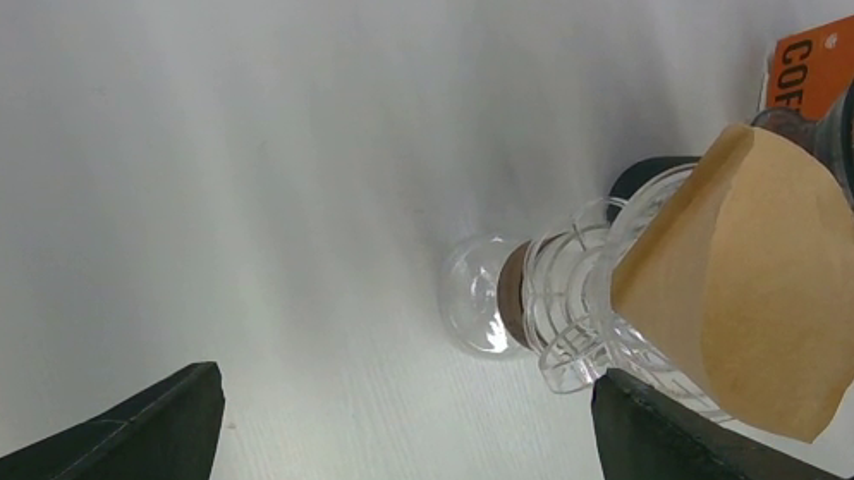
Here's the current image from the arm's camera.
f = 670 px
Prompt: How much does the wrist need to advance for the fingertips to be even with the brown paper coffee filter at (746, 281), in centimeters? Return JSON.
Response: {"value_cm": 7.6}

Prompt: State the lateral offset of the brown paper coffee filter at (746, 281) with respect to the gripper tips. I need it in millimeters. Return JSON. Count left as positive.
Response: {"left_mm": -120}

